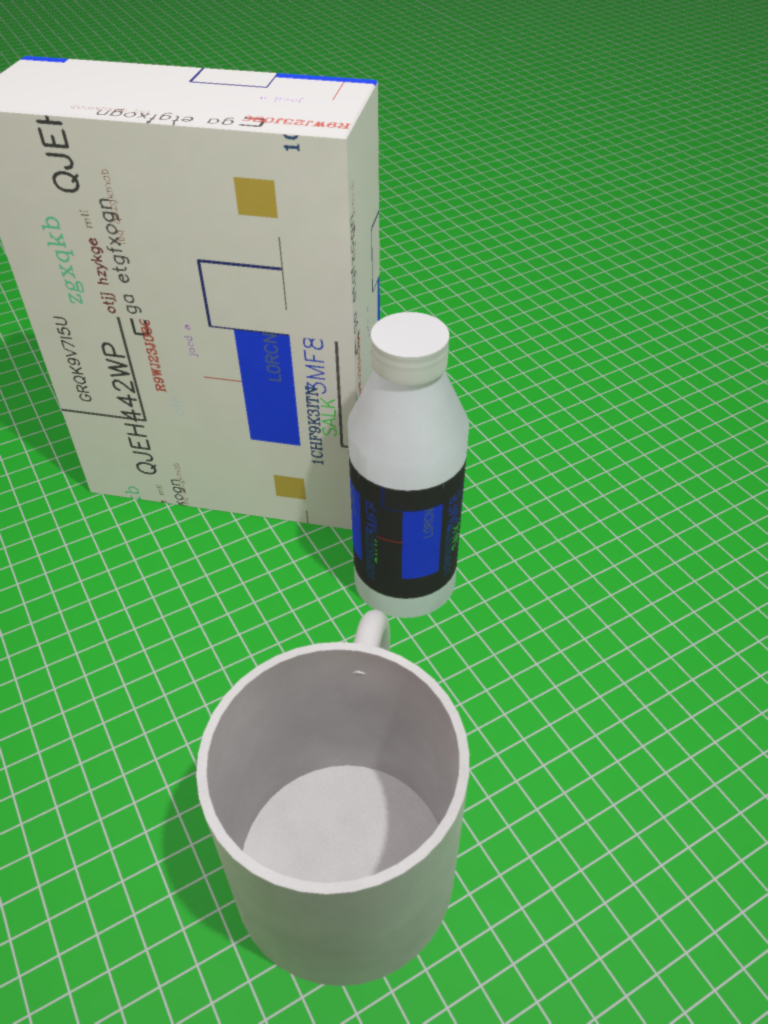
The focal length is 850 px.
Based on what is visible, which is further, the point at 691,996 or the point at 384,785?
the point at 384,785

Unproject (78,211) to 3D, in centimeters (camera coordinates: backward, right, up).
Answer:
(-34.8, -12.5, 12.3)

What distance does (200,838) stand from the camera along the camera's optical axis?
0.34 metres

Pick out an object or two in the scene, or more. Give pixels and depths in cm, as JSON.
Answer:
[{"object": "mug", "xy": [337, 805], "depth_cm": 34.4}, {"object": "box", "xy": [198, 274], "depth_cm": 35.8}]

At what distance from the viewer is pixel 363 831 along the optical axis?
337mm

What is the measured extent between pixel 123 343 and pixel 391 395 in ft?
0.46

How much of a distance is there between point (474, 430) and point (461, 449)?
0.16 m

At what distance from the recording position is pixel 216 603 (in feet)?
1.38

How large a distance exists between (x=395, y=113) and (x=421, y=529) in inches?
24.54

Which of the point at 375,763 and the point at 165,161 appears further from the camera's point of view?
the point at 375,763

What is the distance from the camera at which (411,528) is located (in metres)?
0.37

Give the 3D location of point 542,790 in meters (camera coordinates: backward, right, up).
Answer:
(-0.353, 0.066, -0.115)

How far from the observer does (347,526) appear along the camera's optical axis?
453 mm

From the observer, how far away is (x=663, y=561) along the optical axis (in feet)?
1.44

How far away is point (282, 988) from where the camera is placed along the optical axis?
30.2 cm

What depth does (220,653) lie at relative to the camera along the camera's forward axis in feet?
1.31

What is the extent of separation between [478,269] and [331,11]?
25.08 inches

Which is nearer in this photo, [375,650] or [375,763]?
[375,650]
